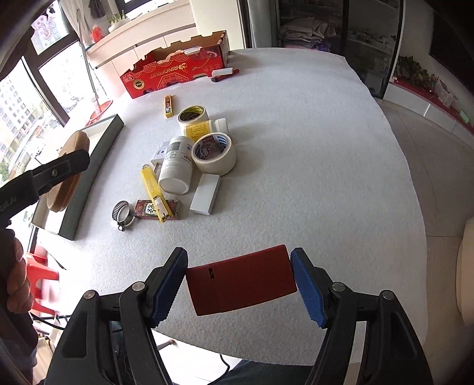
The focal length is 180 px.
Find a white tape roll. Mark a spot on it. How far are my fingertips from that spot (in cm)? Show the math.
Where the fingertips would meet: at (240, 252), depth ~ 12.9 cm
White tape roll: at (211, 146), depth ~ 23.8 cm
Ahead = object depth - fingertip depth = 23.8 - 12.9 = 10.9 cm
Right of the fingertips ~ -3.9 cm
Down from the fingertips ~ -11.2 cm
Distance = sqrt(ahead**2 + right**2 + down**2) = sqrt(10.9**2 + (-3.9)**2 + (-11.2)**2) = 16.1 cm
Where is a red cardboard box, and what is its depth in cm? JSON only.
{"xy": [177, 63], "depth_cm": 33.7}
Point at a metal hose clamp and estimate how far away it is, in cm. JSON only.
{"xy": [124, 211], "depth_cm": 22.2}
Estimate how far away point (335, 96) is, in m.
0.289
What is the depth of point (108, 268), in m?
0.190
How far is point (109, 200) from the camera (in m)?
0.243
